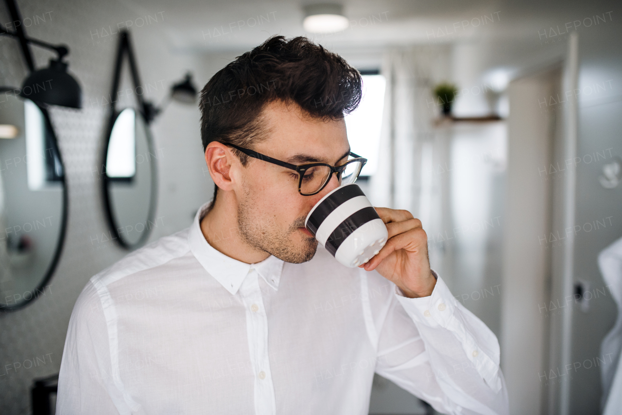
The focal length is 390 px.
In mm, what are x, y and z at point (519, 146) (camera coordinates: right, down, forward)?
(1340, -393, 2535)

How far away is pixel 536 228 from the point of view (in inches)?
99.6

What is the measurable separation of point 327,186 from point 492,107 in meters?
2.58

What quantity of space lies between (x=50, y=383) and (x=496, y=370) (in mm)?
1460

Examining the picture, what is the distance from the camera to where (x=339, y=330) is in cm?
100

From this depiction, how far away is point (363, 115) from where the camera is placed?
14.6 feet

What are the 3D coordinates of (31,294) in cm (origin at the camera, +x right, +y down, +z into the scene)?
(-116, 36, 164)

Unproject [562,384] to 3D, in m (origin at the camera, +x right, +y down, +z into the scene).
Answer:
(1.19, 0.84, 1.88)

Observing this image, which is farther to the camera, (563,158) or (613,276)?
(563,158)

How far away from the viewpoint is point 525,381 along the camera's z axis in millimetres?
2561

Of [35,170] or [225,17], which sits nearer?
[35,170]

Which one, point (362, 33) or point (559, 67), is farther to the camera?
point (362, 33)

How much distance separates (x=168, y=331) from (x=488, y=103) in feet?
9.63

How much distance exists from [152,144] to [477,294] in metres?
2.90

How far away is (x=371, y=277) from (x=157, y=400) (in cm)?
58

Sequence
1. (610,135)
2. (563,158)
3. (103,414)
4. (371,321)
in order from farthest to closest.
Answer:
(563,158) → (610,135) → (371,321) → (103,414)

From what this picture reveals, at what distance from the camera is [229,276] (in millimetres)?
923

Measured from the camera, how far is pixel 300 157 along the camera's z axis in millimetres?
818

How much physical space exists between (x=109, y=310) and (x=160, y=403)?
0.22 meters

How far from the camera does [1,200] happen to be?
145cm

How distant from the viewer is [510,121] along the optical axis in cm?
257

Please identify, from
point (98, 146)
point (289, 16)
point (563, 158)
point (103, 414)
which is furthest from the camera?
point (289, 16)

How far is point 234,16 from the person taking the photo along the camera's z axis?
3.18 metres
